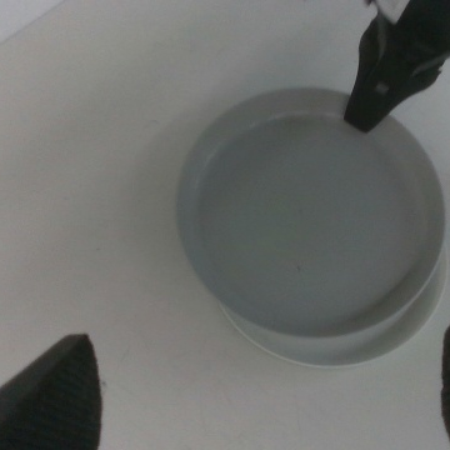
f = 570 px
Q: The white bowl — how wide is it in reality?
1. 0.217m
2. 0.741m
3. 0.401m
4. 1.371m
A: 1.
Q: What's the range from the camera to the white bowl?
1. 0.417m
2. 0.732m
A: 1.
